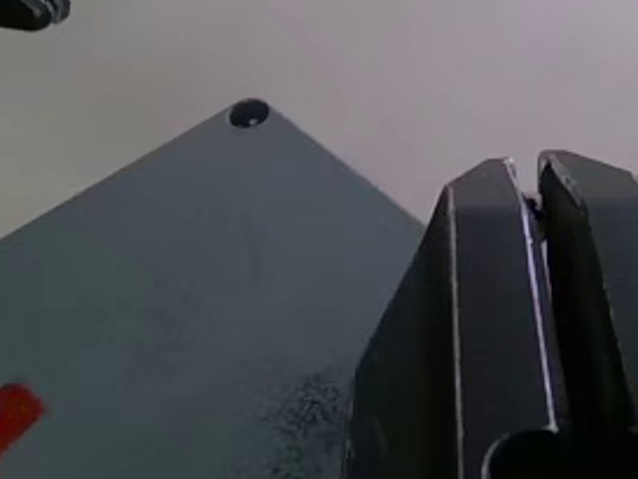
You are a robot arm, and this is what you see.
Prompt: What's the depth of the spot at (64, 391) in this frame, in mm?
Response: 139 mm

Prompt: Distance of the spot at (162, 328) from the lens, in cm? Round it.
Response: 14 cm

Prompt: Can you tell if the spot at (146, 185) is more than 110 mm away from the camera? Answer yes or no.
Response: Yes

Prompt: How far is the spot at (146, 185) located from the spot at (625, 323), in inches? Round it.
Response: 4 in

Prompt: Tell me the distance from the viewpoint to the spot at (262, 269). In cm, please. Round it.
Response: 15 cm

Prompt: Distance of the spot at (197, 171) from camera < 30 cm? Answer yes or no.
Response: Yes

